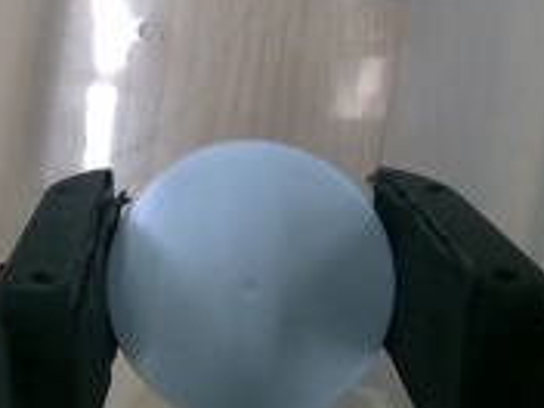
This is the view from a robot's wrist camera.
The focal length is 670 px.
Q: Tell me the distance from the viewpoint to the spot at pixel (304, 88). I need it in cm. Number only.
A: 18.6
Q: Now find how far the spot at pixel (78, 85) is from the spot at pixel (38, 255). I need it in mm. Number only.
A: 113
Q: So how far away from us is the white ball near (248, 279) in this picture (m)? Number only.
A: 0.087
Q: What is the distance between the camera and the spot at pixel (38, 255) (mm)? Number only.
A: 77
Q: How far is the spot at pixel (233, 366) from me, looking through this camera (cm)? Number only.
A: 8.7
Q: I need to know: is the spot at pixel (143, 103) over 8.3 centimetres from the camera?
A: yes
